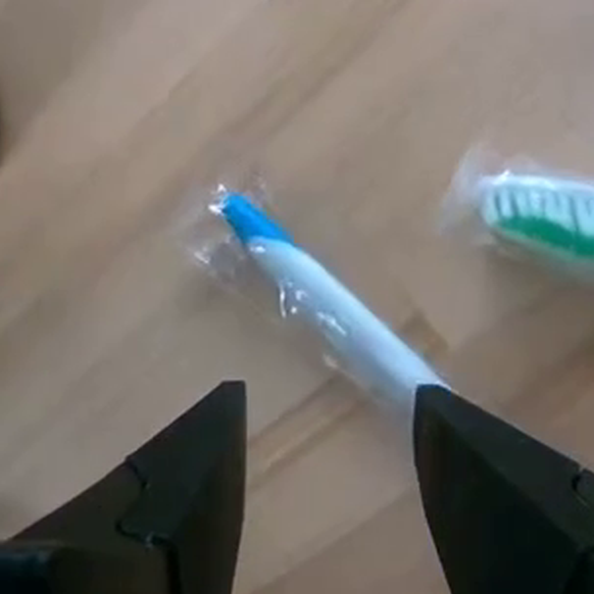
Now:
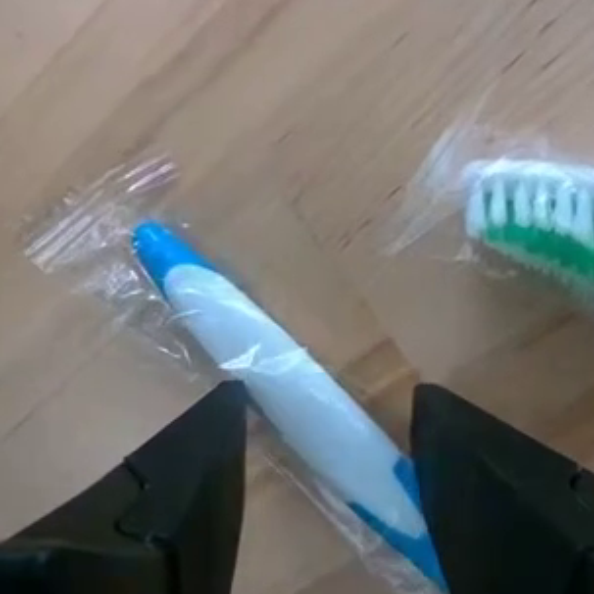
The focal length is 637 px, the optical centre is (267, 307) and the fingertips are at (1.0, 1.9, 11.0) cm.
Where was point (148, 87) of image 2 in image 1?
[232, 128]
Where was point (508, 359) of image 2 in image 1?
[515, 323]
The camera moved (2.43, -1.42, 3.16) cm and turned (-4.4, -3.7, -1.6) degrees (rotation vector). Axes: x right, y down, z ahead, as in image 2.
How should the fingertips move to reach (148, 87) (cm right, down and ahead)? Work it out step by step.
Match in image 1: (232, 128)
Lens distortion: small
With the camera's turn undone = (232, 128) rotated by (4.4, 3.7, 1.6) degrees = (279, 74)
Disparity in x = 279 - 148 = 131 px
Pixels from centre = 279 - 267 = 12 px
Depth = (focal length · move right - pixels from centre · move ahead) / disparity = (637 · 2.43 - 12 · 3.16) / 131 = (1547.91 - 37.92) / 131 = 1509.99 / 131 = 11.5 cm
Right of the camera = (x - centre x) · depth / focal length = (148 - 267) · 11.5 / 637 = -2.1 cm
Down from the camera = (y - centre y) · depth / focal length = (87 - 307) · 11.5 / 637 = -4.0 cm
From the fingertips = (right, down, depth) - fingertips = (-2.1, -4.0, 11.5) - (1.0, 1.9, 11.0) = (-3.1, -5.9, 0.5) cm
Is that point where the fingertips would close? no
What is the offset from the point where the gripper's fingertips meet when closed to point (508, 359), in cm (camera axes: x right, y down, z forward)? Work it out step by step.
Match in image 1: (515, 323)
Lens distortion: small
With the camera's turn undone = (515, 323) rotated by (4.4, 3.7, 1.6) degrees = (564, 282)
Disparity in y = 282 - 359 = -77 px
Pixels from centre = 282 - 307 = -25 px
Depth = (focal length · move down - pixels from centre · move ahead) / disparity = (637 · (-1.42) - (-25) · 3.16) / (-77) = (-904.54 - (-79)) / (-77) = -825.54 / (-77) = 10.7 cm
Right of the camera = (x - centre x) · depth / focal length = (508 - 267) · 10.7 / 637 = 4.0 cm
Down from the camera = (y - centre y) · depth / focal length = (359 - 307) · 10.7 / 637 = 0.9 cm
From the fingertips = (right, down, depth) - fingertips = (4.0, 0.9, 10.7) - (1.0, 1.9, 11.0) = (3.0, -1.0, -0.3) cm
Is that point where the fingertips would close? maybe
